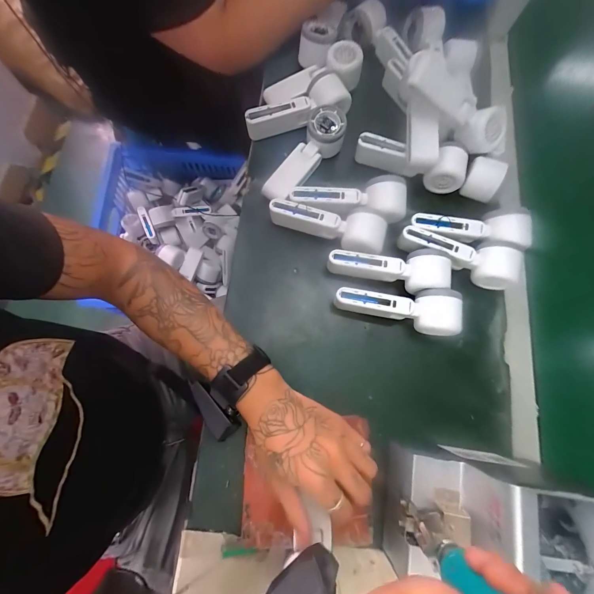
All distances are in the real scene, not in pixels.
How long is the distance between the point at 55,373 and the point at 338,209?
37.3cm

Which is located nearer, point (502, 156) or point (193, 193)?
point (502, 156)

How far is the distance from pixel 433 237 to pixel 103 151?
128.2 cm

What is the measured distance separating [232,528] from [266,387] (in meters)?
0.18

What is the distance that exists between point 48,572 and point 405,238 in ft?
2.38

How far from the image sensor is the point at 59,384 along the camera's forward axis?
293 millimetres

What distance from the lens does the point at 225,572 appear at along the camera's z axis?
345mm

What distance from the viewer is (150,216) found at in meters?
0.80

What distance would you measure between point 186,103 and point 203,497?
71.7cm

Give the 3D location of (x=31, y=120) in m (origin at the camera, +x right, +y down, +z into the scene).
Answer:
(-0.948, -0.629, 1.081)

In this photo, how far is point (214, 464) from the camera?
0.38 meters

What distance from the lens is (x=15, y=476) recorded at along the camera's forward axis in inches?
9.37

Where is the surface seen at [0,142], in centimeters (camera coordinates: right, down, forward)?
(-103.4, -54.0, 105.6)

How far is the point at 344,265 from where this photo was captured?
41.2 centimetres

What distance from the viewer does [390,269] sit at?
40.5cm

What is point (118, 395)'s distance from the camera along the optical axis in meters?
0.49

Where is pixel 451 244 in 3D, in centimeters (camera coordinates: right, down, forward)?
(21.3, -7.2, 41.7)

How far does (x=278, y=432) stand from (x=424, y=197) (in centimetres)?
41.0

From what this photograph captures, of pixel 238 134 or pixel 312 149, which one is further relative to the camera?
pixel 238 134

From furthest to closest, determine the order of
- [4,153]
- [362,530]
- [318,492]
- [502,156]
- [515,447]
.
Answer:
[4,153]
[502,156]
[515,447]
[362,530]
[318,492]

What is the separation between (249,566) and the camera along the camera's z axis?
1.139 feet

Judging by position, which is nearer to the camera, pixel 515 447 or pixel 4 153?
pixel 515 447

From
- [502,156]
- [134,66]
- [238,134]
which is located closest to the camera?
[502,156]
